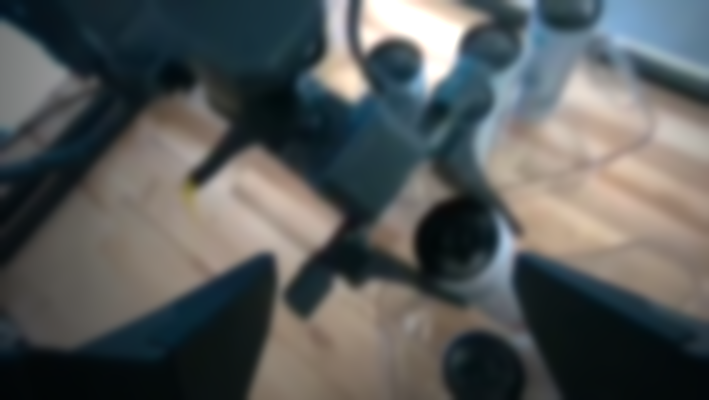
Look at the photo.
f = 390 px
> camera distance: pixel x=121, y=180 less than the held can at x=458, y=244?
no
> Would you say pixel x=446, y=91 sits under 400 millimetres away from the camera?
yes
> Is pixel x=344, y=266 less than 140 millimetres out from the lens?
no
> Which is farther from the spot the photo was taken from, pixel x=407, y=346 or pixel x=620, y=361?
Pixel x=407, y=346, it's more distant.
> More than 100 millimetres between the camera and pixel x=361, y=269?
yes
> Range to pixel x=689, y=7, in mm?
Its depth is about 465 millimetres.
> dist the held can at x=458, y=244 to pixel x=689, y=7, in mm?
roughly 503 millimetres
